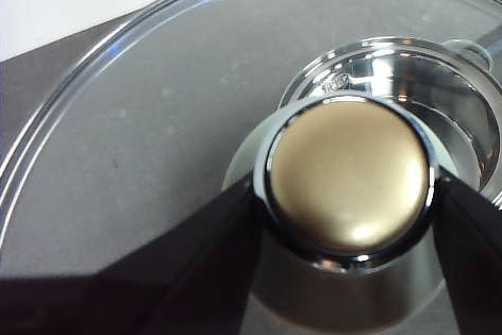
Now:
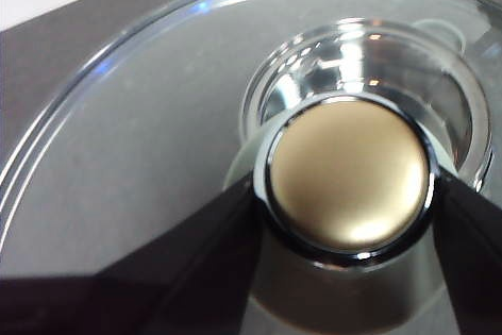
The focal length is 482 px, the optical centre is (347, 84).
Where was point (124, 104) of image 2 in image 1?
[163, 113]
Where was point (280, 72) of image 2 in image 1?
[313, 85]
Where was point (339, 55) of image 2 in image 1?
[370, 72]
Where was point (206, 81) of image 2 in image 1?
[240, 93]
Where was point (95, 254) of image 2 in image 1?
hidden
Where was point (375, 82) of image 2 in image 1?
[404, 98]
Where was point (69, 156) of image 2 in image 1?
[110, 160]
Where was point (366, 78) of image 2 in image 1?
[395, 94]
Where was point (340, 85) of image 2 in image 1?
hidden
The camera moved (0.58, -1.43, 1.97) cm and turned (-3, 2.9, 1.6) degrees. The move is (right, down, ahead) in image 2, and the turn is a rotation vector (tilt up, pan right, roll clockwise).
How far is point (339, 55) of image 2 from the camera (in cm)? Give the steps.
Match in image 1: (370, 72)
Lens distortion: small
With the camera's turn undone = (370, 72) rotated by (3, -2.9, -1.6) degrees = (345, 46)
Disparity in y = 46 - 55 = -9 px, too small to triangulate
Depth ≈ 52.9 cm
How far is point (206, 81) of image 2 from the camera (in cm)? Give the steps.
Match in image 1: (240, 93)
Lens distortion: small
With the camera's turn undone = (240, 93) rotated by (3, -2.9, -1.6) degrees = (214, 71)
Disparity in y = 71 - 81 = -10 px
Pixels from centre = 71 - 84 = -13 px
Depth = (focal length × move down - pixels from centre × move ahead) / disparity = (482 × (-1.43) - (-13) × 1.97) / (-10) = (-689.26 - (-25.61)) / (-10) = -663.65 / (-10) = 66.4 cm
